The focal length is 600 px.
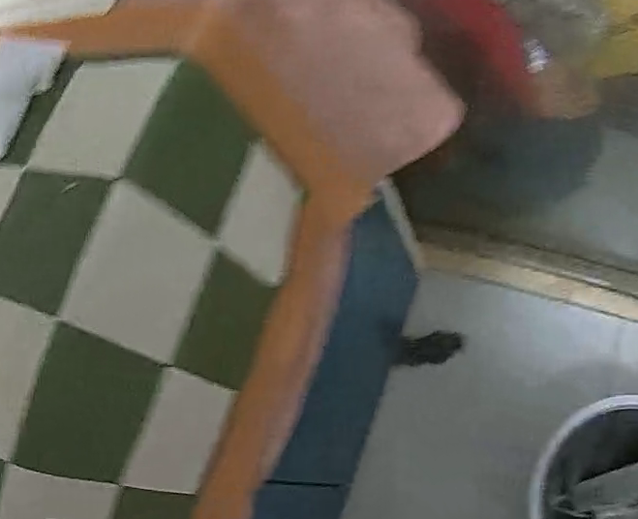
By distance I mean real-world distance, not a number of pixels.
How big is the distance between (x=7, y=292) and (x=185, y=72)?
0.14 metres

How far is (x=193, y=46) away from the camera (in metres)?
0.30

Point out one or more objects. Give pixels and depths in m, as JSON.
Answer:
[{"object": "trash bin", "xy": [624, 484], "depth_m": 0.670}]

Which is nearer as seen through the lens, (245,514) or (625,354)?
(245,514)

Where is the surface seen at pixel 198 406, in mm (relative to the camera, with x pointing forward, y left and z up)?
(350, 73, -87)

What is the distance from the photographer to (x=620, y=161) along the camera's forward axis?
64.9 centimetres

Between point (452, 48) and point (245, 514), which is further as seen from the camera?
point (452, 48)

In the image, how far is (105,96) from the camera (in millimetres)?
301

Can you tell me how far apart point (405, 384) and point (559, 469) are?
329 mm

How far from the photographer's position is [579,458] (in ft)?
2.36

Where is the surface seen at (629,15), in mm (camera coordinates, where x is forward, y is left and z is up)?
(440, -263, 222)

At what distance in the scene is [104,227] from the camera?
27.3cm

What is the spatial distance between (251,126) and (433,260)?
734mm

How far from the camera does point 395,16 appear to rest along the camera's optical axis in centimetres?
44.1

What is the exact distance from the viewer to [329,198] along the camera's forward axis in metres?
0.43

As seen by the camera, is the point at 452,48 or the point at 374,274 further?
the point at 374,274

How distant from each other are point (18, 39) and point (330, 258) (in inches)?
10.99

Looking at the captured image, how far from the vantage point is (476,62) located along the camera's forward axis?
59.8 cm
